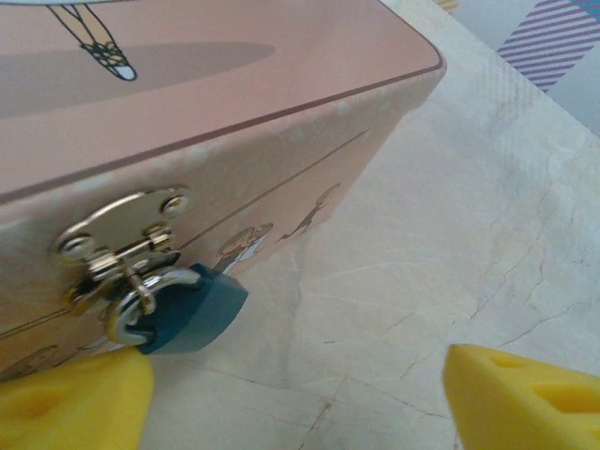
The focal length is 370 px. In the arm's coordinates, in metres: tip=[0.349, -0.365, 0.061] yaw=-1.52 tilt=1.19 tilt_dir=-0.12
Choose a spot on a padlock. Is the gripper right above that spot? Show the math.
Padlock: pixel (192, 314)
Spot straight below the gripper: (252, 404)
Error right in the picture ~ -0.029 m
Error up in the picture ~ 0.007 m
Picture right, in the arm's axes = (cos(yaw), sin(yaw)) = (cos(-1.52), sin(-1.52)) = (0.051, -0.999)
Picture up, in the arm's axes = (-sin(yaw), cos(yaw)) = (0.999, 0.051)
Move = error right * picture right + error up * picture up = -0.029 * (0.051, -0.999) + 0.007 * (0.999, 0.051) = (0.006, 0.029) m
Goal = tip + move = (0.349, -0.365) + (0.006, 0.029) = (0.355, -0.336) m
Length of the move = sqrt(0.006**2 + 0.029**2) = 0.030 m
Lined up (within 0.02 m)? 0.030 >= 0.02, so no
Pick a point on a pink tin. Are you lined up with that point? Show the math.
Pink tin: pixel (234, 103)
Spot straight below the gripper: (252, 404)
Error right in the picture ~ -0.032 m
Error up in the picture ~ 0.030 m
Picture right, in the arm's axes = (cos(yaw), sin(yaw)) = (cos(-1.52), sin(-1.52)) = (0.051, -0.999)
Picture up, in the arm's axes = (-sin(yaw), cos(yaw)) = (0.999, 0.051)
Move = error right * picture right + error up * picture up = -0.032 * (0.051, -0.999) + 0.030 * (0.999, 0.051) = (0.028, 0.033) m
Goal = tip + move = (0.349, -0.365) + (0.028, 0.033) = (0.377, -0.332) m
Length of the move = sqrt(0.028**2 + 0.033**2) = 0.043 m
Lined up (within 0.02 m)? 0.043 >= 0.02, so no
